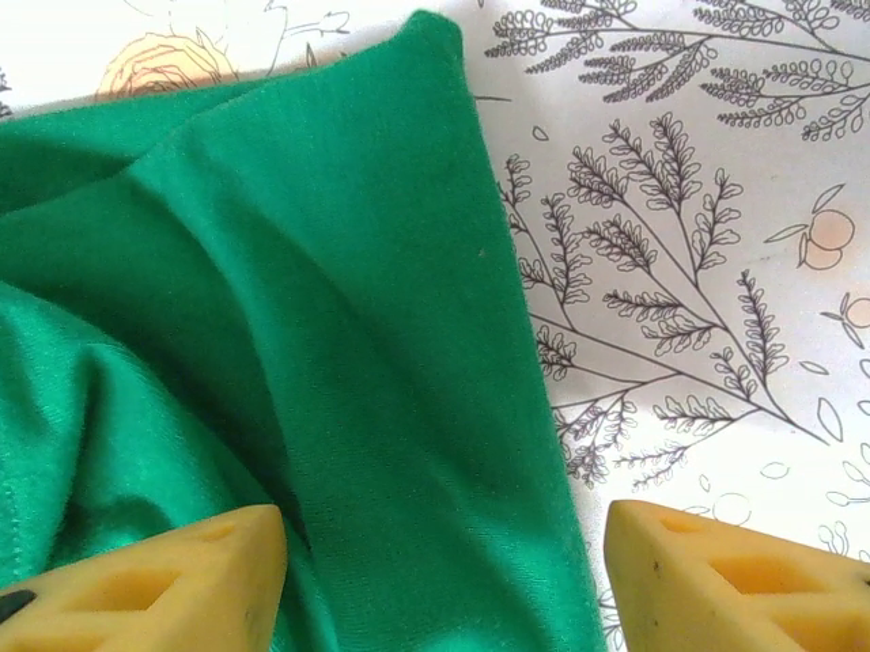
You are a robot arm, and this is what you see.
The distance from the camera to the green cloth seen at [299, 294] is 112 mm.
